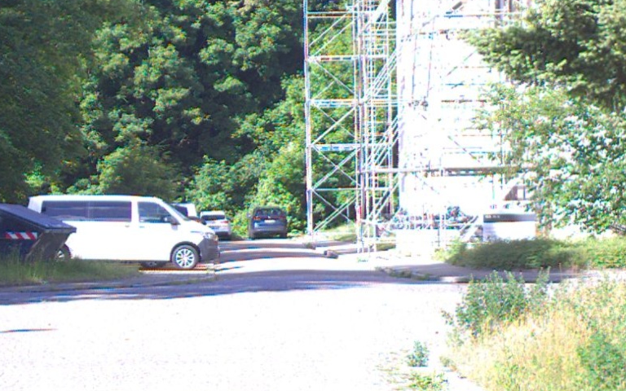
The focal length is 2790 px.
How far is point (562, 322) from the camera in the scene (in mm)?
24501

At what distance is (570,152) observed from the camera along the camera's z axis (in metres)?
62.5

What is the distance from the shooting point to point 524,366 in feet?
75.6

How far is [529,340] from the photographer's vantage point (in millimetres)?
25469

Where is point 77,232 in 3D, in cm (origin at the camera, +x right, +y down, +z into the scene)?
(-509, 80, 6044)

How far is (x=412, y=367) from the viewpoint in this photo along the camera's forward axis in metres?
26.8

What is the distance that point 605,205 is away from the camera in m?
63.2

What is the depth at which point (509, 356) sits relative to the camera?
25.2 m

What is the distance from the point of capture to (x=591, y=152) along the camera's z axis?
232 feet

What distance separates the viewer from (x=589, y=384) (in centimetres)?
2049

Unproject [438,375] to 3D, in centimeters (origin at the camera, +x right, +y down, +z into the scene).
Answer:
(117, 166, 2594)
